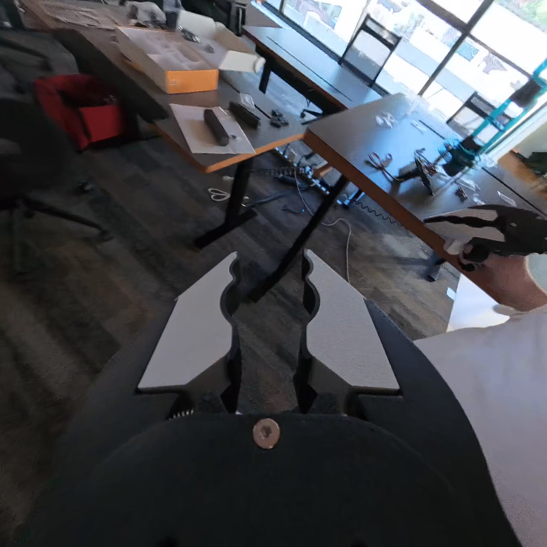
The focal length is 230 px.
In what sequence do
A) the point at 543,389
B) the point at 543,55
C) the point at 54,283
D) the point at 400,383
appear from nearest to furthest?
the point at 400,383, the point at 543,389, the point at 54,283, the point at 543,55

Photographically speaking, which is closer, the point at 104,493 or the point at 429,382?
the point at 104,493

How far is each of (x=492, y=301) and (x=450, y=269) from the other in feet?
1.626

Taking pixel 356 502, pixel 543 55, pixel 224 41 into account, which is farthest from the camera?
pixel 543 55

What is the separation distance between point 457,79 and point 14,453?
4.876 meters

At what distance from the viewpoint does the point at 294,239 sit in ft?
5.982

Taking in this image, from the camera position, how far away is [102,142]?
5.439 feet

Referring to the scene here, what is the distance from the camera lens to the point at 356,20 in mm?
3074

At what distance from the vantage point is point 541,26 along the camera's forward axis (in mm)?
2302

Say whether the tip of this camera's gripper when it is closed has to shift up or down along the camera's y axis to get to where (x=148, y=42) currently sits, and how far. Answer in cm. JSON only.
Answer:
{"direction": "up", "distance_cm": 105.3}

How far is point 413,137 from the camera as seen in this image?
2.447 ft

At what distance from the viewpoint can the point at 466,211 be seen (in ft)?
1.179

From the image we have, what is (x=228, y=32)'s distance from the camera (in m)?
1.311

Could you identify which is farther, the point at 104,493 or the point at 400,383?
the point at 400,383

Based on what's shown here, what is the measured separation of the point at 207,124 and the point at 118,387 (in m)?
1.175

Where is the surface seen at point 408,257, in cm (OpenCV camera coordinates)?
(129.3, -15.4, 219.9)

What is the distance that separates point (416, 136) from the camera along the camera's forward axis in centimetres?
75.6

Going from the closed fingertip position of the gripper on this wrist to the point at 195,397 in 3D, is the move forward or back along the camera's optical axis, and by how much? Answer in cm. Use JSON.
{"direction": "back", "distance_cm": 8.9}

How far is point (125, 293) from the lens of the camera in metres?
1.230

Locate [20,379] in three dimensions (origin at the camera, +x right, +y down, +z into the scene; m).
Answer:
(-1.040, 0.436, 0.943)

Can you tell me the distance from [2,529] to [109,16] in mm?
2205

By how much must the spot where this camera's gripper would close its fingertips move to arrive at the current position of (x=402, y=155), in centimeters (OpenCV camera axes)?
(36.1, -31.6, 48.9)

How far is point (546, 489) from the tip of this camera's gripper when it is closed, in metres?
0.225

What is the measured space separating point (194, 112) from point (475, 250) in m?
1.151

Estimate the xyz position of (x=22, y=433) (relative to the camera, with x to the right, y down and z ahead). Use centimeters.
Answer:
(-95.9, 61.2, 87.7)

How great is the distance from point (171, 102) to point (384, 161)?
3.138 ft

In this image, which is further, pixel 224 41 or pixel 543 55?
pixel 543 55
